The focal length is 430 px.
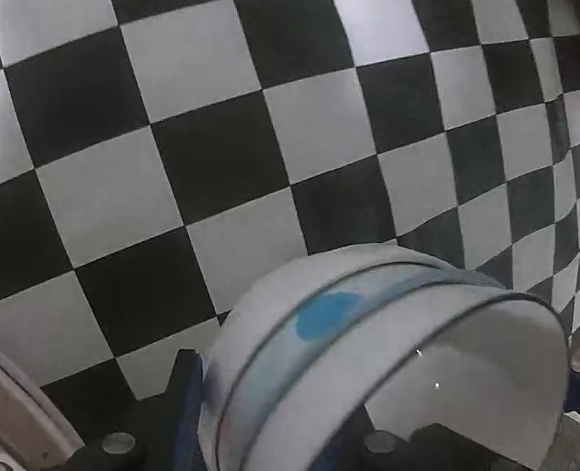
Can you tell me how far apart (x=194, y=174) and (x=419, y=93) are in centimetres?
11.0

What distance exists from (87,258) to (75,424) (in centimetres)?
7.2

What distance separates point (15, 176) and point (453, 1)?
0.215 metres

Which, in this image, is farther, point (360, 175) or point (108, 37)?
point (360, 175)

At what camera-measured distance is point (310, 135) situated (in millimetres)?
167

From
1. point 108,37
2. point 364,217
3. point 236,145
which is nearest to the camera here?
point 108,37

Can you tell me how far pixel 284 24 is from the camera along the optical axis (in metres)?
0.154

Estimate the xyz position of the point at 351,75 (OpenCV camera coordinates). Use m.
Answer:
(0.027, -0.067, 0.170)

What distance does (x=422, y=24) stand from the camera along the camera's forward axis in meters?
0.180

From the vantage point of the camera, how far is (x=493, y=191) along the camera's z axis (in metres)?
0.217

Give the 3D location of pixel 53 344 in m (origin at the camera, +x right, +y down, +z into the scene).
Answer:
(-0.088, 0.041, 0.139)

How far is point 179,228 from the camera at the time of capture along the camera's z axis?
152 mm

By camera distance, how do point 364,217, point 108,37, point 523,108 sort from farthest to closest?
point 523,108, point 364,217, point 108,37

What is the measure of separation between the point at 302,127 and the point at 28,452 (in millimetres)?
153

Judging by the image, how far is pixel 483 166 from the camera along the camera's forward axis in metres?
0.210

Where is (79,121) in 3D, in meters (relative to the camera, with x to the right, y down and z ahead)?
(-0.072, -0.040, 0.131)

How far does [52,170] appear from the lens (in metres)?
0.130

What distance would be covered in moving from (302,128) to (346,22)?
5.2cm

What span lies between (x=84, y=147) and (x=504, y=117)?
0.690 ft

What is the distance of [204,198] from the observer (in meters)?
0.154

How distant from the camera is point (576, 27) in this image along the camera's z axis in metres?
0.231

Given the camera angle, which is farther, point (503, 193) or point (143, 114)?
point (503, 193)

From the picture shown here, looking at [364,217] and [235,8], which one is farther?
[364,217]
